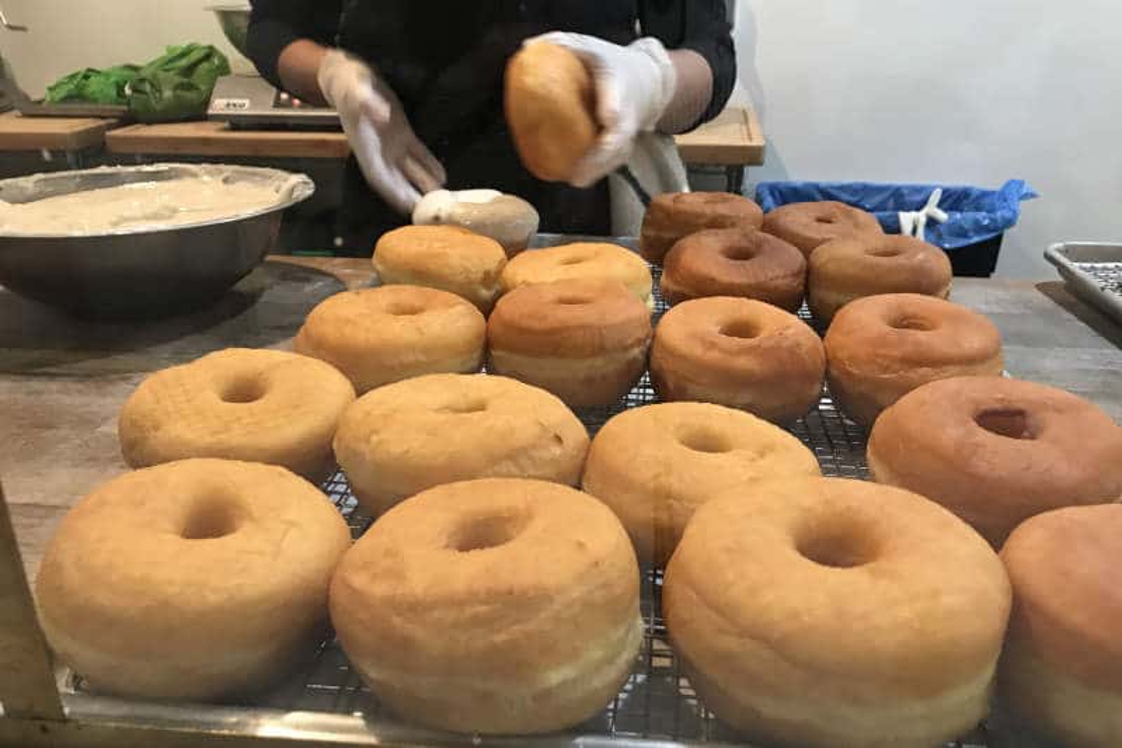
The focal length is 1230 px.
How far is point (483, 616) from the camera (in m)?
0.75
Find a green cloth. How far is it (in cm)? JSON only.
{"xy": [150, 84], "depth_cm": 176.7}
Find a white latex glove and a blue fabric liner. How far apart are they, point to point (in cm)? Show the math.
White latex glove: pixel (379, 132), depth: about 128.7 cm
Blue fabric liner: pixel (913, 197), depth: about 177.6 cm
Difference in the image plane: about 69.9 cm
Depth difference = 177.6 - 128.7 = 48.9 cm
Total distance = sqrt(difference in the image plane^2 + depth difference^2) = sqrt(69.9^2 + 48.9^2) = 85.3 cm
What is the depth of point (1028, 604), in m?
0.76
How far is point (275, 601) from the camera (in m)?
0.78
